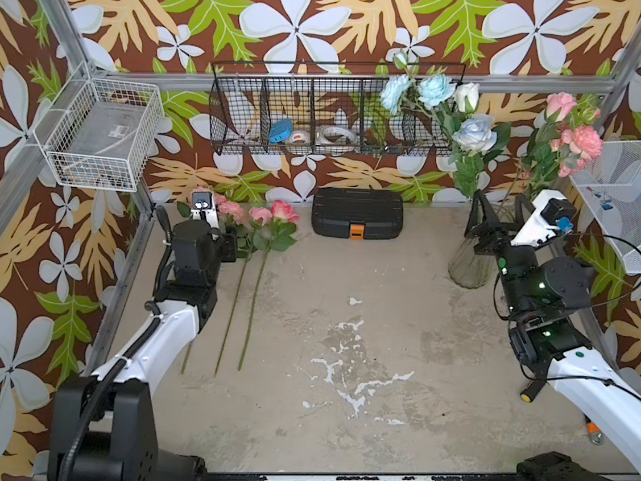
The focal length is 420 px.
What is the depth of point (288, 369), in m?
0.925
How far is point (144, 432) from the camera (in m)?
0.450
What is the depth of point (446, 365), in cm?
92.7
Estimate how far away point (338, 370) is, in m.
0.919
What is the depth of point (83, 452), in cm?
44.0
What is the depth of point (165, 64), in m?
0.934
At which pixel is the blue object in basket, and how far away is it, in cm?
(280, 131), 96.4 cm
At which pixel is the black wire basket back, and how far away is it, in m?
(274, 108), 0.991 m
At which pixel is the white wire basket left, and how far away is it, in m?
(100, 135), 0.865 m
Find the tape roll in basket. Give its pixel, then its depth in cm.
(334, 133), 99.8 cm
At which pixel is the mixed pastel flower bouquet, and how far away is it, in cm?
(473, 136), 78.7 cm
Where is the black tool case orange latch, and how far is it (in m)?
(356, 214), 1.150 m
